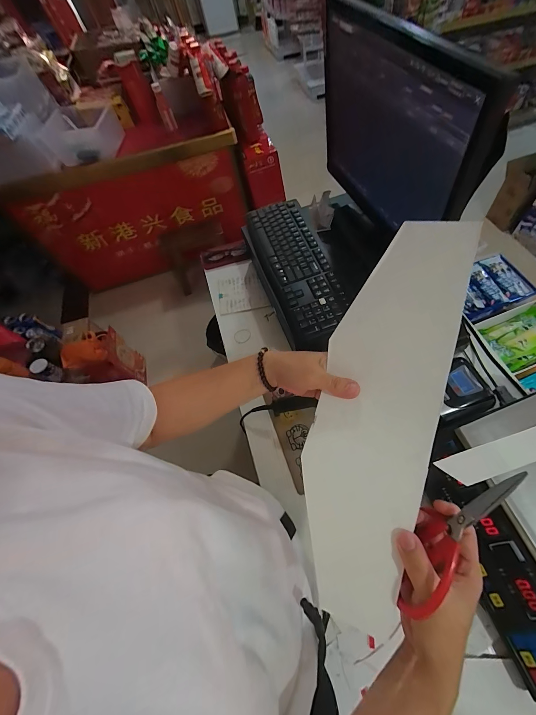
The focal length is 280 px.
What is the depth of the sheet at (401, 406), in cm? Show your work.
Edges: (423, 221), (338, 624)
Physical size ≈ 41.8 cm
Apparent size = √((423 − 338)² + (624 − 221)²) = 412 px
Distance = focal length × physical size ÷ apparent size = 280 × 41.8 ÷ 412 = 28.4 cm
